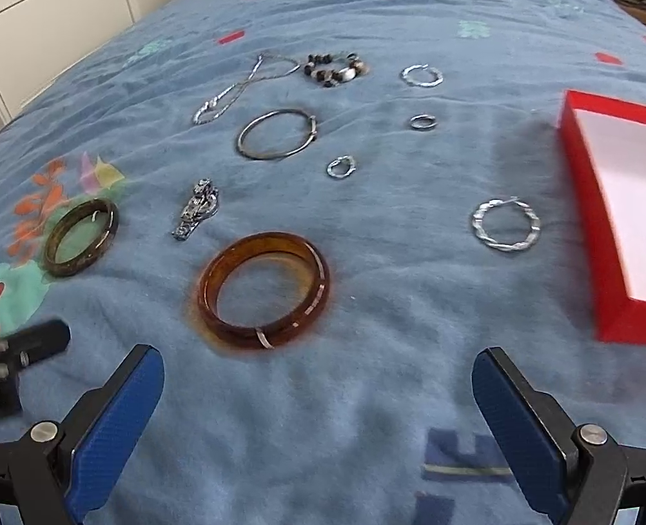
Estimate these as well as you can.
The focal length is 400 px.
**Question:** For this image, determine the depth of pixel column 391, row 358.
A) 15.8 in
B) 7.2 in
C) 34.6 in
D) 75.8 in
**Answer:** B

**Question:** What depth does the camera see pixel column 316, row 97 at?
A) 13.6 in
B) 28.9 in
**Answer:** A

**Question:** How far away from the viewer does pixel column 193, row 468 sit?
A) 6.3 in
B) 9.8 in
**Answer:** A

